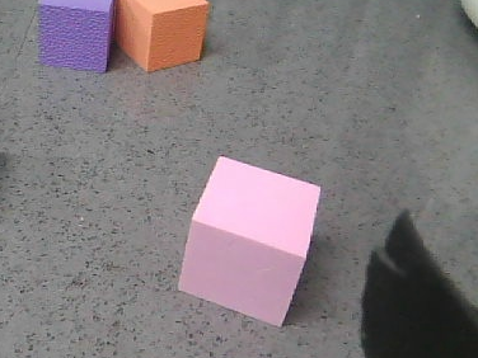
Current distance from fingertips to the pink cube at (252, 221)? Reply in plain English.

The distance separating the pink cube at (252, 221) from the fingertips is 8.9 inches.

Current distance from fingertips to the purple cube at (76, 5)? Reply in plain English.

The distance separating the purple cube at (76, 5) from the fingertips is 17.0 inches.

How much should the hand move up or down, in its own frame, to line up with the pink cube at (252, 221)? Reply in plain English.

In the gripper's frame, the vertical correction needed to align with the pink cube at (252, 221) is 3.6 inches down.

